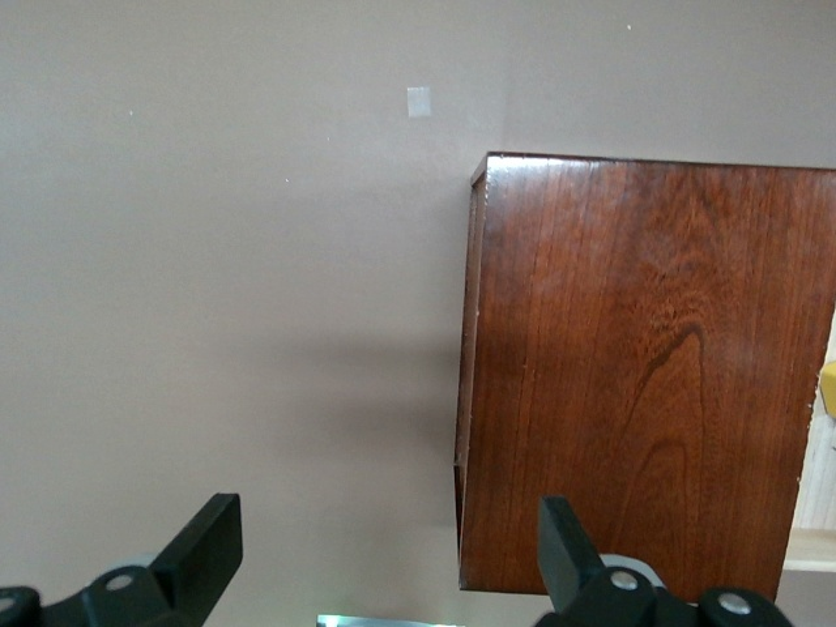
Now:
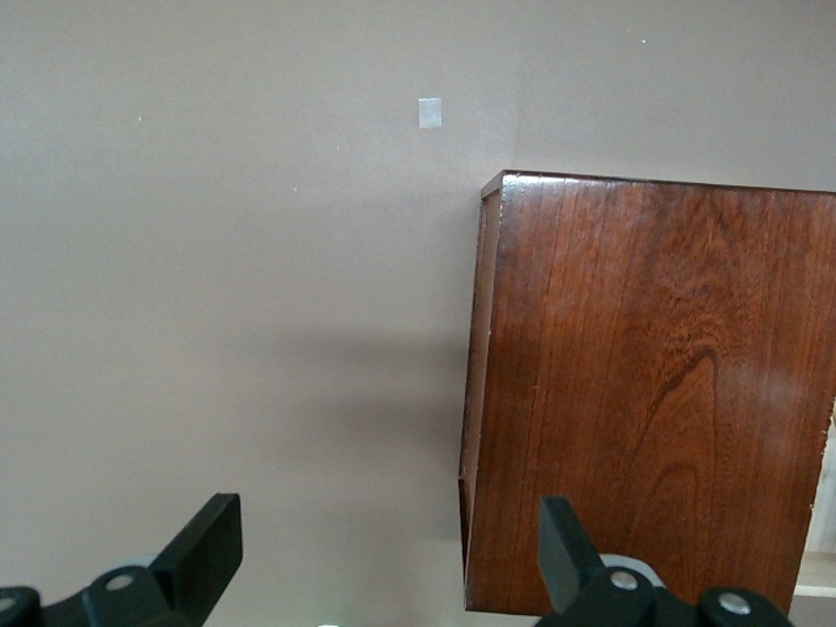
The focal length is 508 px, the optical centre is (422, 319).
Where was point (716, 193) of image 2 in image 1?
[698, 171]
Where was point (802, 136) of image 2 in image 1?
[788, 118]
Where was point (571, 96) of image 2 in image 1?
[558, 82]
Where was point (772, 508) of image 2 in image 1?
[760, 482]
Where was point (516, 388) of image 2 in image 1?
[505, 368]
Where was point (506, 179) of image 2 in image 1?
[490, 161]
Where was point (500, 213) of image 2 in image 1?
[486, 194]
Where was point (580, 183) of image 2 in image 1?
[564, 163]
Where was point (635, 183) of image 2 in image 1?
[618, 162]
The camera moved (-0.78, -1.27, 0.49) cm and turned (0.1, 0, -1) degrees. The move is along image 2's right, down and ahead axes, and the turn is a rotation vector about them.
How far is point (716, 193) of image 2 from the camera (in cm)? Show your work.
Match in image 1: (698, 171)
Lens distortion: small
Without the rotation = (698, 171) rotated by (-0.1, 0, 1) degrees = (700, 177)
Shift in x = 700 − 716 = -16 px
Pixels from centre = 700 − 422 = 278 px
Depth = (focal length × move right − pixels from centre × move ahead) / shift = (508 × (-0.78) − 278 × 0.49) / (-16) = (-396.24 − 136.22) / (-16) = -532.46 / (-16) = 33.3 cm
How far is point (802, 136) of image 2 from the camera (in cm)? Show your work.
Match in image 1: (788, 118)
Lens distortion: small
Without the rotation = (788, 118) rotated by (-0.1, 0, 1) degrees = (791, 125)
Shift in x = 791 − 802 = -11 px
Pixels from centre = 791 − 422 = 369 px
Depth = (focal length × move right − pixels from centre × move ahead) / shift = (508 × (-0.78) − 369 × 0.49) / (-11) = (-396.24 − 180.81) / (-11) = -577.05 / (-11) = 52.5 cm
